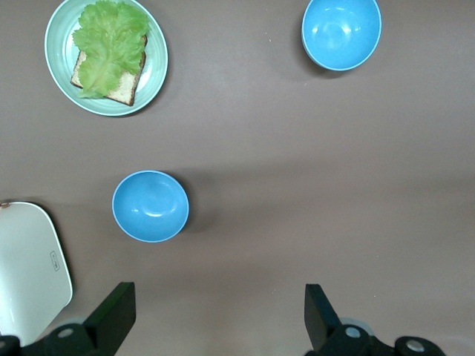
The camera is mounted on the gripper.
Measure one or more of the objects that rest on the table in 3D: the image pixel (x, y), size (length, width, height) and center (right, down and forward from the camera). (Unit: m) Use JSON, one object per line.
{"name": "blue bowl", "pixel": [150, 206], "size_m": [0.130, 0.124, 0.049], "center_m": [-0.158, 0.049, 0.535]}

